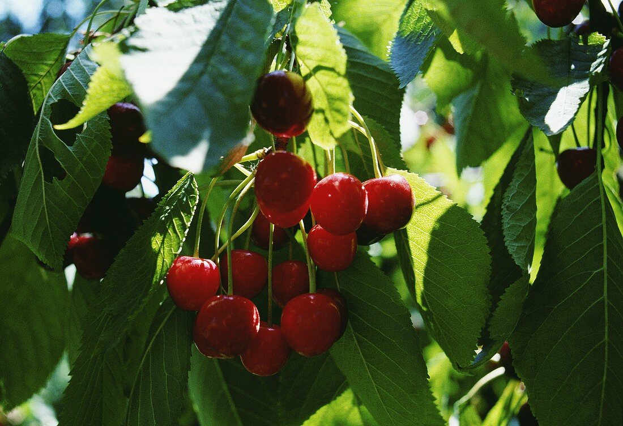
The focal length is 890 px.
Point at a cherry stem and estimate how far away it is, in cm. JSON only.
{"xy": [270, 276], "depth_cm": 35.2}
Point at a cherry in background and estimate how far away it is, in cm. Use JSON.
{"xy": [282, 104], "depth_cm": 28.8}
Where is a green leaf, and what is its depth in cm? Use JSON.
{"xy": [56, 160], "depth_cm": 34.6}
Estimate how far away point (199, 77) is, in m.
0.250
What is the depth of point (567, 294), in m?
0.361
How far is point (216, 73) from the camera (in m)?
0.254
